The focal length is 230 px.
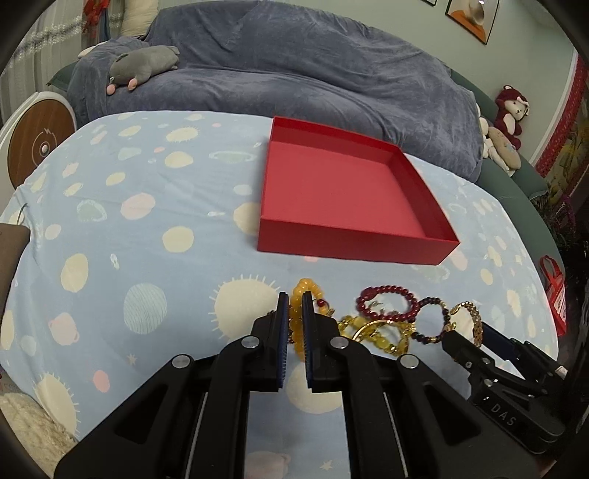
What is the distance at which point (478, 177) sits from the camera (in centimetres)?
94.7

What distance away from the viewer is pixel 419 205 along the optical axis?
12.41 inches

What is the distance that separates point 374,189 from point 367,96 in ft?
3.28

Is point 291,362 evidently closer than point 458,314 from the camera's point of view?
Yes

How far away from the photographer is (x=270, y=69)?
0.95 meters

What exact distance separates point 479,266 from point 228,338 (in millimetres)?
389

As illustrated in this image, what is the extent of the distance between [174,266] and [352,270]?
0.18 meters

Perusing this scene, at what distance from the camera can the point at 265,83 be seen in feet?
2.58

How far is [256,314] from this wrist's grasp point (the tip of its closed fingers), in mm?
69

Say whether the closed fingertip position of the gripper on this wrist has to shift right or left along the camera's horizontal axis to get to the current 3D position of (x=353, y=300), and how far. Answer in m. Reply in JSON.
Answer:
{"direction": "right", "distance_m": 0.058}

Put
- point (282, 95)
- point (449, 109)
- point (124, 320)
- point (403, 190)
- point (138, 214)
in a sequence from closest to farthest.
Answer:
point (124, 320), point (138, 214), point (403, 190), point (282, 95), point (449, 109)

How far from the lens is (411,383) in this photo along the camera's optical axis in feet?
0.16

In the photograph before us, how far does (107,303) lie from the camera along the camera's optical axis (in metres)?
0.15

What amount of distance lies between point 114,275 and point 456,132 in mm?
1486

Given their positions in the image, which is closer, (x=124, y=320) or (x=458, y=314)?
(x=124, y=320)

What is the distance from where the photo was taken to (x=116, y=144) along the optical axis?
296mm

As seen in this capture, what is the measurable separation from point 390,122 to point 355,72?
0.42 m

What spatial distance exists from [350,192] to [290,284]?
0.18 metres

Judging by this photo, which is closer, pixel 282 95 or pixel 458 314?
pixel 458 314

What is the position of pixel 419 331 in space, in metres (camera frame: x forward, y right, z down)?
(0.201, 0.133, 0.098)

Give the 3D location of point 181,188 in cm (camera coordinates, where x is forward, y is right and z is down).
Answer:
(25.6, -14.3, -6.4)

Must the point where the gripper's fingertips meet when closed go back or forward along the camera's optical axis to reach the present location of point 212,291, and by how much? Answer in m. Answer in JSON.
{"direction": "forward", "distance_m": 0.056}

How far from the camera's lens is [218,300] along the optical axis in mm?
183

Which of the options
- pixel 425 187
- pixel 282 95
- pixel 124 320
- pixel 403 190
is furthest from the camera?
pixel 282 95

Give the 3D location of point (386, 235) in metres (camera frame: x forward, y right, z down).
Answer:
(0.210, 0.090, -0.004)

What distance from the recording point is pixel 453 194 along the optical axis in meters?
0.43

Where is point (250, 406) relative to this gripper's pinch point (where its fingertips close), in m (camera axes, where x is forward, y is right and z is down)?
(0.003, -0.033, 0.090)
